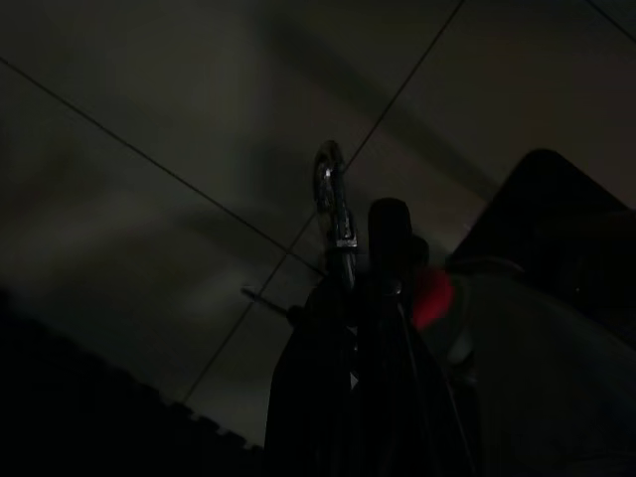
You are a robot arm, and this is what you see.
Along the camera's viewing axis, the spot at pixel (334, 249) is 10cm out.
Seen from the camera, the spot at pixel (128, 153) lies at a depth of 57cm.
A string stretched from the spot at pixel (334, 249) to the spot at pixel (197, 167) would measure 53cm.
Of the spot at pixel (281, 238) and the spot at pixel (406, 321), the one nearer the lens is the spot at pixel (406, 321).
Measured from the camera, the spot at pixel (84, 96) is 55cm away.
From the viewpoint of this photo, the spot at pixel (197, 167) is 58cm away.
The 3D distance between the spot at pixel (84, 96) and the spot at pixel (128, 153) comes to 10cm.
